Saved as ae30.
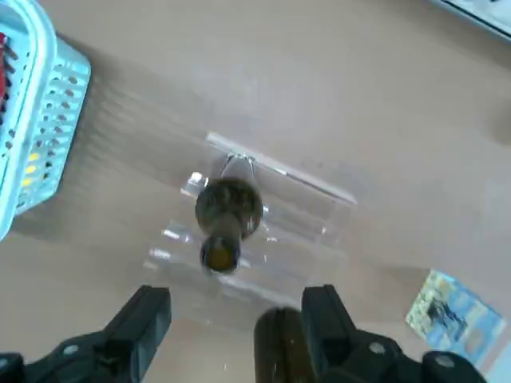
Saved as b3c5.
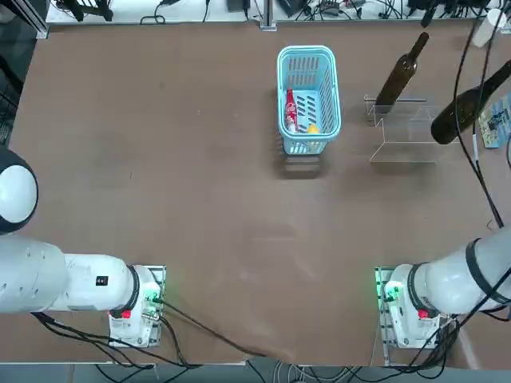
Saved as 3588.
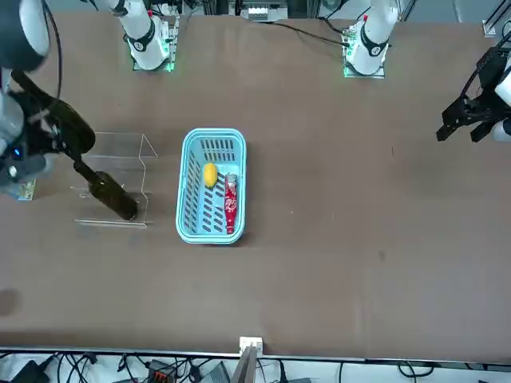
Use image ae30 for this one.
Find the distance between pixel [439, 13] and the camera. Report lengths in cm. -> About 51.3cm.
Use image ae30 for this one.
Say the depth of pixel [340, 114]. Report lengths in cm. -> Depth: 54.0cm.
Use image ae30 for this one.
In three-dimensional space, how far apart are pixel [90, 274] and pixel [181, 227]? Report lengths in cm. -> ~19.9cm
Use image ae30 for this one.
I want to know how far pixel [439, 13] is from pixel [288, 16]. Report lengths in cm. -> Just about 25.5cm.
